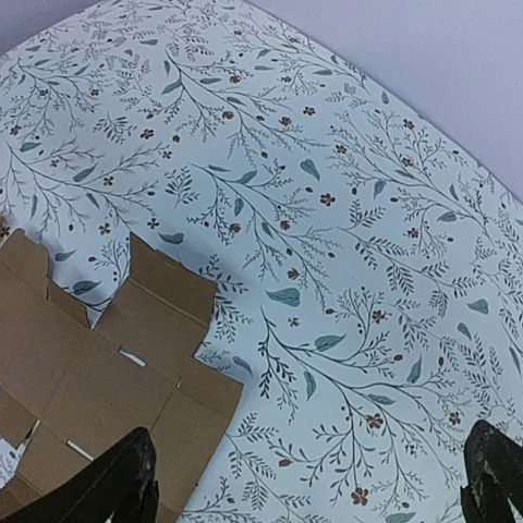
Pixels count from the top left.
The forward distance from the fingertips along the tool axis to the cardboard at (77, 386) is 15.0 cm.
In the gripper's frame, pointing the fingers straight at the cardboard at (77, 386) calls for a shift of 21.2 cm to the left and 14.1 cm down.
